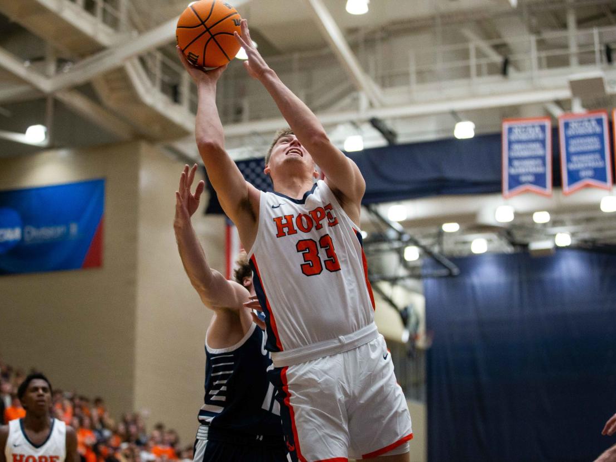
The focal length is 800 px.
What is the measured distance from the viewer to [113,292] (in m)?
19.0

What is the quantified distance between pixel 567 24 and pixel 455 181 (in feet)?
18.5

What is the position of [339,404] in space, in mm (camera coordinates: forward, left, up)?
(3488, -138, -760)

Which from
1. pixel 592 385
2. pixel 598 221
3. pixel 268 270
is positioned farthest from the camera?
pixel 598 221

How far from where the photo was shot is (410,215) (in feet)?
63.0

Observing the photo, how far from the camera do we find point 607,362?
20354 mm

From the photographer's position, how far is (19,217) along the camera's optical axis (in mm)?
19942

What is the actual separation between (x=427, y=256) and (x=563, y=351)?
4.65 meters

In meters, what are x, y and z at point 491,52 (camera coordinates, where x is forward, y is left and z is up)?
(19.02, -4.39, 4.27)

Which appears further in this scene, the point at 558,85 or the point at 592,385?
the point at 592,385

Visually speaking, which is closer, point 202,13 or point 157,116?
point 202,13

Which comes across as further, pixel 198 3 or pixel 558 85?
pixel 558 85

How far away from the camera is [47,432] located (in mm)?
7092

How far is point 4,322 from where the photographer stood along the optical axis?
19.8 m

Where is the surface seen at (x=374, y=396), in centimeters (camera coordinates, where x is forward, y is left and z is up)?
(356, -30, -74)

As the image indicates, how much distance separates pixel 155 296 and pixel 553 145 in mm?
9835

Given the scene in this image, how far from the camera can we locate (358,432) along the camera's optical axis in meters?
3.56

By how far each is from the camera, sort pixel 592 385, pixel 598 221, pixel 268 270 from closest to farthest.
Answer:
pixel 268 270 < pixel 592 385 < pixel 598 221

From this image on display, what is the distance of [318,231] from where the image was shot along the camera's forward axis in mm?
3744

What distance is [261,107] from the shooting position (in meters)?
21.1

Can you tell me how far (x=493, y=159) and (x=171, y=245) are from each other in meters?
8.48

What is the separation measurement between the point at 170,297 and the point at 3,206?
488 cm

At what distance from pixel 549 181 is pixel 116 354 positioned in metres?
10.4
